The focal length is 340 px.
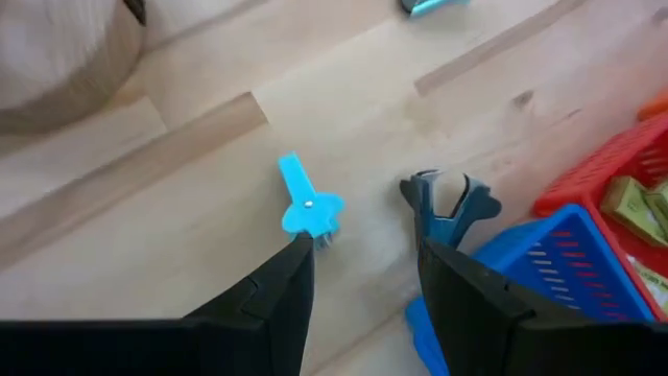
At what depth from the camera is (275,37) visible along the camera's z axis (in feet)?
0.800

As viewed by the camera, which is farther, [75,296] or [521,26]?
[521,26]

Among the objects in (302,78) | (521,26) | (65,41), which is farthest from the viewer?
(521,26)

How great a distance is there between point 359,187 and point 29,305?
219 mm

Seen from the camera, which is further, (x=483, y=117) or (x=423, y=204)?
(x=483, y=117)

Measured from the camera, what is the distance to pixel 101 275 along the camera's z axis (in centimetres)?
21.1

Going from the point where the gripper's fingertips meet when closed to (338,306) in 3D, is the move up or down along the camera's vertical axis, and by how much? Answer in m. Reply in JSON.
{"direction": "down", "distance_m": 0.061}

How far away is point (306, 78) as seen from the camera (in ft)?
0.806

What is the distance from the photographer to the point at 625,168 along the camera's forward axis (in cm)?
27.2

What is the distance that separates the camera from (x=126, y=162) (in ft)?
0.718

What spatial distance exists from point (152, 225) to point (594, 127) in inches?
14.17

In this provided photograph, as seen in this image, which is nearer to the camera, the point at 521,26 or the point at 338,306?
the point at 338,306

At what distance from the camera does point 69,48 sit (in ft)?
0.616

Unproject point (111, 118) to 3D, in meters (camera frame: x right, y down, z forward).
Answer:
(-0.147, -0.048, 0.218)

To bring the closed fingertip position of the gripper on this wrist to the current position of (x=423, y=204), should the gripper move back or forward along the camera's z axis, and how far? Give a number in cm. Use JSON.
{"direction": "forward", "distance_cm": 11.4}

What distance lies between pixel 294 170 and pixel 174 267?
10.2 centimetres

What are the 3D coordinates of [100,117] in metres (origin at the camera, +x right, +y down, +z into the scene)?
(-0.153, -0.048, 0.217)

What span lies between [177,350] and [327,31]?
0.838 ft

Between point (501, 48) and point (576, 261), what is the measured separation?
0.580 ft

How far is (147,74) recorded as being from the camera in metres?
0.225

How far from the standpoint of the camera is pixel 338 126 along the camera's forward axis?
247 mm

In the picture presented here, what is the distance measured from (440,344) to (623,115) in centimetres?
32.9

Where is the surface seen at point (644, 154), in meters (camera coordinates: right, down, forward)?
(0.239, -0.030, 0.259)

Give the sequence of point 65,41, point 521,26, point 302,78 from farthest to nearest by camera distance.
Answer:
1. point 521,26
2. point 302,78
3. point 65,41

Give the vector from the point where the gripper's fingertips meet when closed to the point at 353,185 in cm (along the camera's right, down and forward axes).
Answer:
(0.2, -2.4, 13.6)

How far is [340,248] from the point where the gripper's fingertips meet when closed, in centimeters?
13.3

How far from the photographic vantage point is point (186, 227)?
223 millimetres
